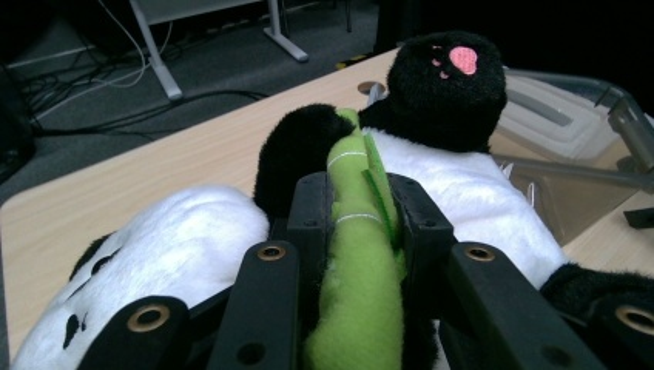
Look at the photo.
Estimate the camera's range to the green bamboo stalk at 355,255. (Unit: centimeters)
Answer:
7.8cm
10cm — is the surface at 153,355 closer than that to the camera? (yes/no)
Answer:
Yes
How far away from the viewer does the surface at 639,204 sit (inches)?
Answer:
16.0in
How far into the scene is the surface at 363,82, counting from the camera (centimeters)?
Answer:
60.1cm
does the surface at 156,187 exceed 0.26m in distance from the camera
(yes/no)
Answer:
Yes
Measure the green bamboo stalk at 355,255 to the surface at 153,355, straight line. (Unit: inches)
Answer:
1.7in
